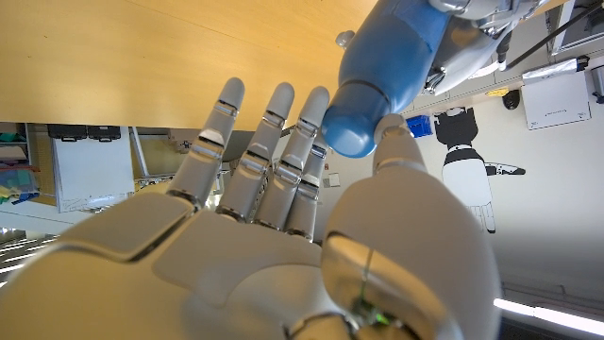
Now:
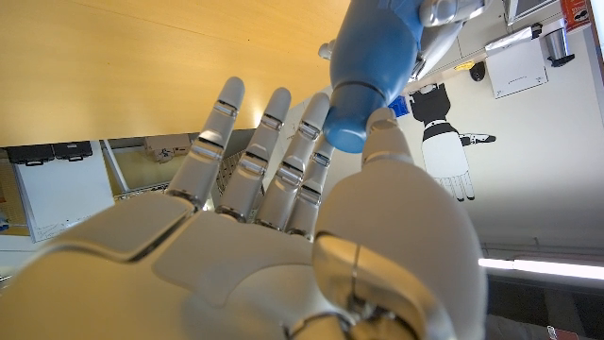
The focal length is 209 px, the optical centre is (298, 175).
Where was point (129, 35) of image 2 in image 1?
[167, 33]
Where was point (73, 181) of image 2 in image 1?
[100, 161]
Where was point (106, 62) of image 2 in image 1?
[143, 56]
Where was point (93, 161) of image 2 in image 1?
[121, 144]
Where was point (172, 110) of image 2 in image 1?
[197, 106]
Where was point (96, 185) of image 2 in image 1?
[120, 167]
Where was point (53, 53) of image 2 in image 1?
[98, 43]
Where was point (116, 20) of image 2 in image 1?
[157, 18]
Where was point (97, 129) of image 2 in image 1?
[127, 116]
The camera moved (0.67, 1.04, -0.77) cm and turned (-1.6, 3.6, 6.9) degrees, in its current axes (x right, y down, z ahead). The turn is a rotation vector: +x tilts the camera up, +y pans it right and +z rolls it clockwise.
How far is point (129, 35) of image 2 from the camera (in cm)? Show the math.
In image 1: (167, 33)
Lens distortion: small, but non-square pixels can throw off triangulation
Depth by eye ≈ 52.6 cm
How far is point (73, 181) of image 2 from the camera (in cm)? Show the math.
In image 1: (100, 161)
Lens distortion: small
Corrected for the turn = (100, 161) rotated by (1.6, -3.6, -6.9) degrees = (73, 180)
Disparity in y = 180 − 181 = -1 px, too small to triangulate
Depth by eye ≈ 386.5 cm
